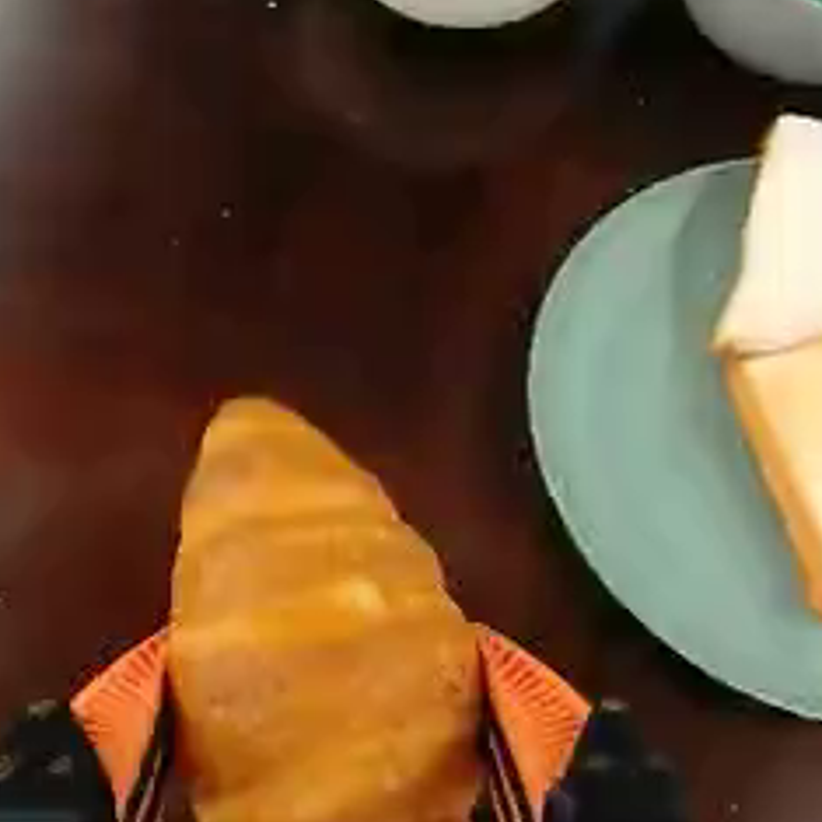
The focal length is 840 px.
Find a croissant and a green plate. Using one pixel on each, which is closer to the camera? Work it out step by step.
Croissant: pixel (320, 645), depth ~ 15.9 cm
Green plate: pixel (638, 445), depth ~ 35.4 cm
Depths: 15.9 < 35.4
Closer: croissant
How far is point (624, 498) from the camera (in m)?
0.346
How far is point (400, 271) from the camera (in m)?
0.382
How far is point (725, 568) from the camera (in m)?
0.340
